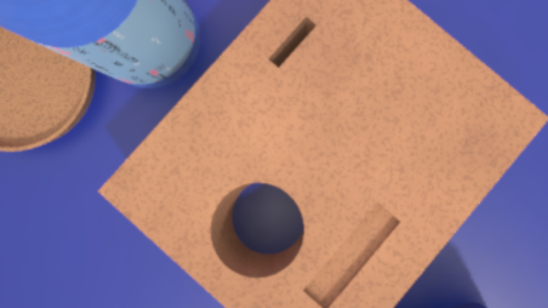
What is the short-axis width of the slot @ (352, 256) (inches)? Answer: 0.6
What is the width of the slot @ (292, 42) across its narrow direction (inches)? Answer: 0.3
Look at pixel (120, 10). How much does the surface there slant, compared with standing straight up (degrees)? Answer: 0
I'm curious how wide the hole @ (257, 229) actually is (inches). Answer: 1.8
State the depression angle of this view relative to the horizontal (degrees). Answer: 85
